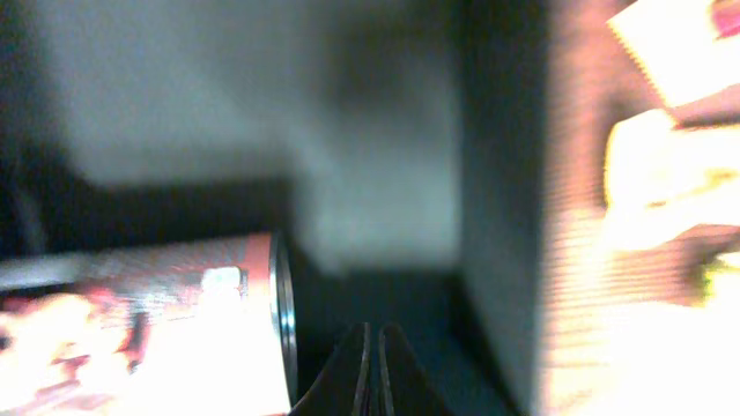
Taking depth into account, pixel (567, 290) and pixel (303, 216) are 15.9 cm apart.
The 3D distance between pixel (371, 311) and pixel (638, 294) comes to 16.8 cm.
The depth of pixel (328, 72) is 17.3 cm.
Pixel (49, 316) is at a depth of 11.2 cm.
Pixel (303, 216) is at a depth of 18.3 cm.
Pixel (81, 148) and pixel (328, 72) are 11.3 cm apart.
